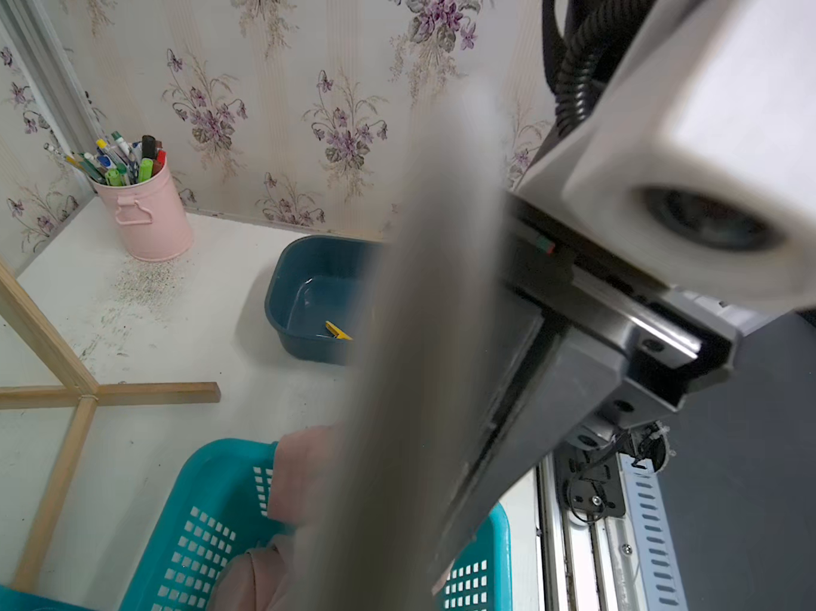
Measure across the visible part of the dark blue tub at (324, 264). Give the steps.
Actual span: about 16.8 cm
Opposite edges: (300, 358), (332, 236)
Span in the image = sqrt((332 - 300)^2 + (358 - 236)^2) = 126 px
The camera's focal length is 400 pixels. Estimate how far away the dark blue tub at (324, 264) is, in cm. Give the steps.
Distance from the camera = focal length * actual span / span in the image = 400 * 16.8 / 126 = 53.3 cm
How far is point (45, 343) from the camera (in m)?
0.372
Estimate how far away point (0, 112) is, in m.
0.532
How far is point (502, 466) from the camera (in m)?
0.109
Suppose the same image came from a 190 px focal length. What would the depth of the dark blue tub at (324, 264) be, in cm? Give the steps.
Distance from the camera = focal length * actual span / span in the image = 190 * 16.8 / 126 = 25.3 cm
